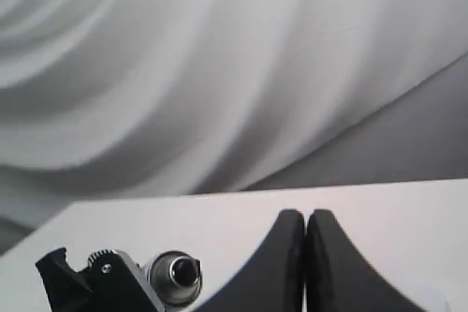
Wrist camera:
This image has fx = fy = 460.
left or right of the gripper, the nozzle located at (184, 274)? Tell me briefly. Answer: Confirmed: left.
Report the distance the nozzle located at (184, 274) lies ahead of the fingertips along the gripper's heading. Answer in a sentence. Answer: It's 27.3 cm.
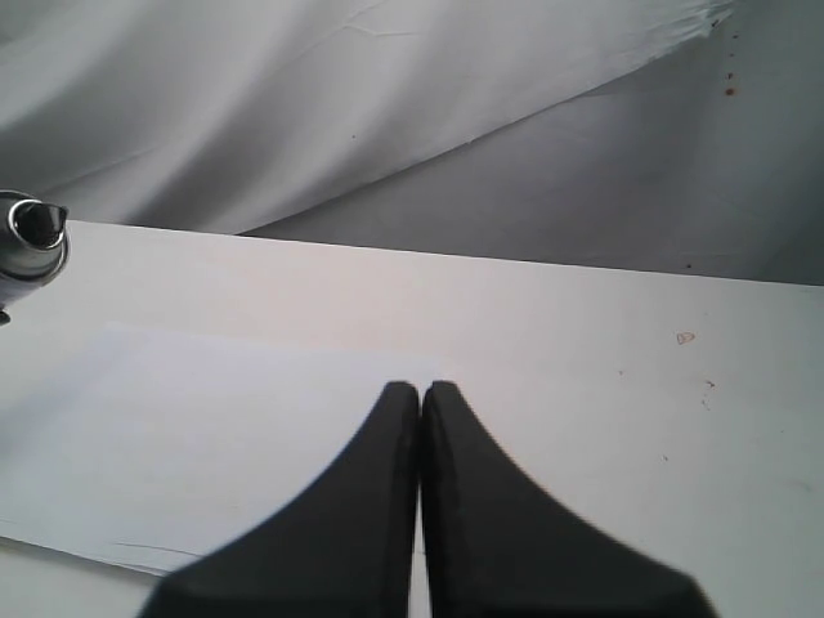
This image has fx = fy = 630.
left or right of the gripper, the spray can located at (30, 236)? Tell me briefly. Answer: Confirmed: left.
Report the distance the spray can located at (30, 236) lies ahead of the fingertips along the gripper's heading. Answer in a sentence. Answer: It's 25.5 cm.
